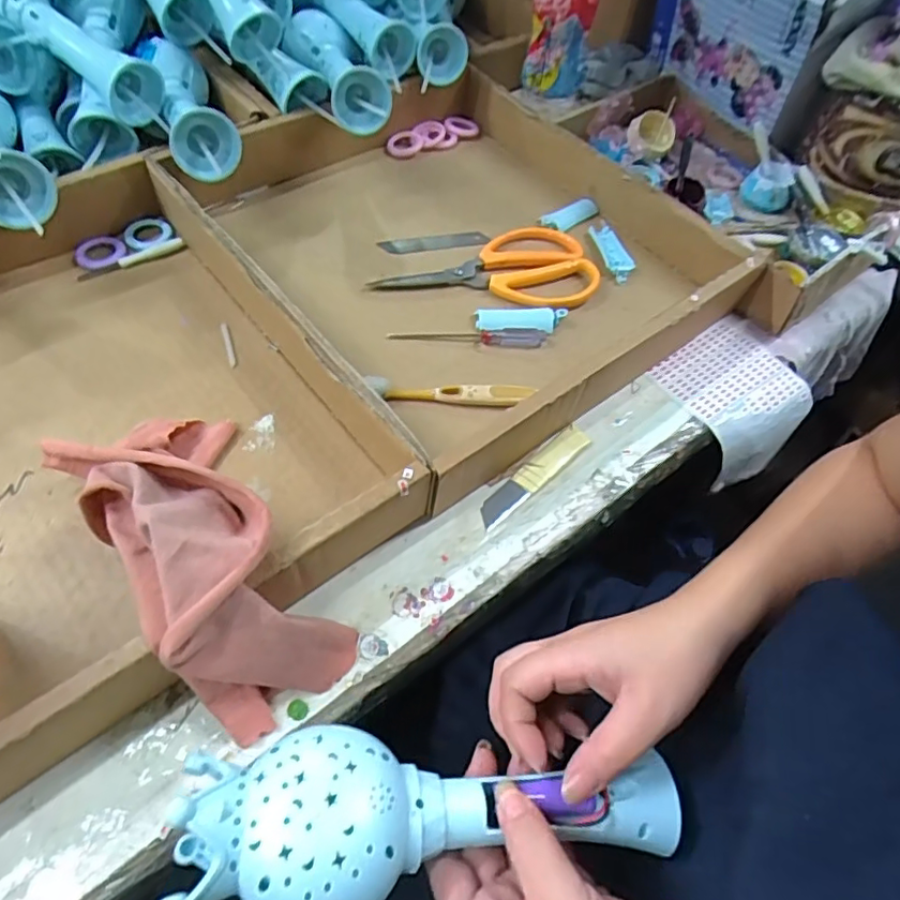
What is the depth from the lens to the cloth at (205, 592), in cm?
32.8
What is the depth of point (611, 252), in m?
0.538
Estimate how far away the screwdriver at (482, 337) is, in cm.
47.1
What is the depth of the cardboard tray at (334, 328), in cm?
50.8
